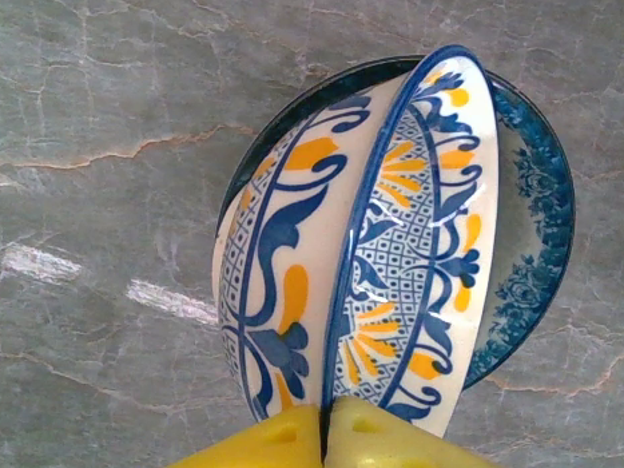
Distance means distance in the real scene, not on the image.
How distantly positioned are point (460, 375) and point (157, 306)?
0.390 ft

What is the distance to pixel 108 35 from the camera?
0.583ft

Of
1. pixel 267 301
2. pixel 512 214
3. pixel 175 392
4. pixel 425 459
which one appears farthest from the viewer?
pixel 175 392

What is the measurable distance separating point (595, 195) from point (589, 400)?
115 mm

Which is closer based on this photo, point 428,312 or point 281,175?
point 281,175

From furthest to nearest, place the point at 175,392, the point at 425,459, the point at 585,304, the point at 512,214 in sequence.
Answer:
the point at 585,304 > the point at 175,392 > the point at 512,214 > the point at 425,459

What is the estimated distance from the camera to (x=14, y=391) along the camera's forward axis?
210 millimetres

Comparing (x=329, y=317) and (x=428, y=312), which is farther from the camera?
(x=428, y=312)

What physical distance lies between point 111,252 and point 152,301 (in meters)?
0.026

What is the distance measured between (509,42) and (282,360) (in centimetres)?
17.1

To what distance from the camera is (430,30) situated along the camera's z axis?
19.8 cm

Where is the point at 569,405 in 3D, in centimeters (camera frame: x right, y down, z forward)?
(13.7, 9.1, 27.4)

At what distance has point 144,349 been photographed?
0.216 m

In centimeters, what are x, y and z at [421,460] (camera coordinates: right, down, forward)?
(1.5, 3.0, 7.0)

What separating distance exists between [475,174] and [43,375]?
18.1cm

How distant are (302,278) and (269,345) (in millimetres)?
15

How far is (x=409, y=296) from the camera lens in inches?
7.15

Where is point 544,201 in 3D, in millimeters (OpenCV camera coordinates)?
(76, -11, 170)

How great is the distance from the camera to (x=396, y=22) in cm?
19.5

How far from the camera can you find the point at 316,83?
0.196m

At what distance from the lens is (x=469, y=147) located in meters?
0.161

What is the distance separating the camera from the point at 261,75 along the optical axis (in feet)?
0.628

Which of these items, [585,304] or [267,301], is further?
[585,304]
